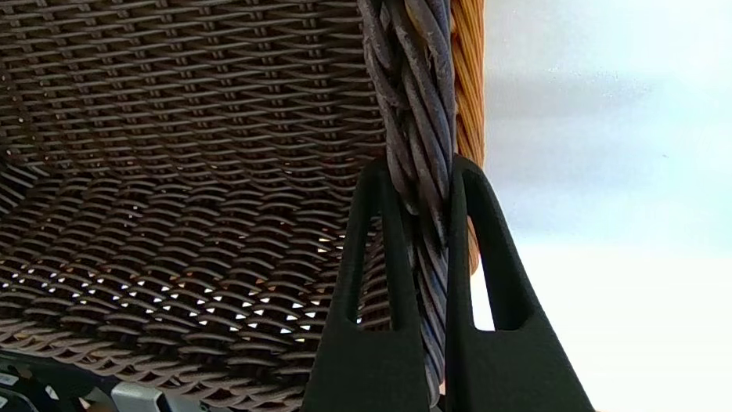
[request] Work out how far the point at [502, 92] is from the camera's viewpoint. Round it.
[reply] 12 inches
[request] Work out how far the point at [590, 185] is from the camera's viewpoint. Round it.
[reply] 13 inches
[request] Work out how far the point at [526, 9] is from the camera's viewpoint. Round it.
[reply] 11 inches
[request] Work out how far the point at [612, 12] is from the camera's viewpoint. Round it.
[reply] 11 inches
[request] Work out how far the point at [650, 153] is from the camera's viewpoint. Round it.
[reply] 12 inches
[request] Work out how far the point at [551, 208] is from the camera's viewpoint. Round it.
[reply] 13 inches
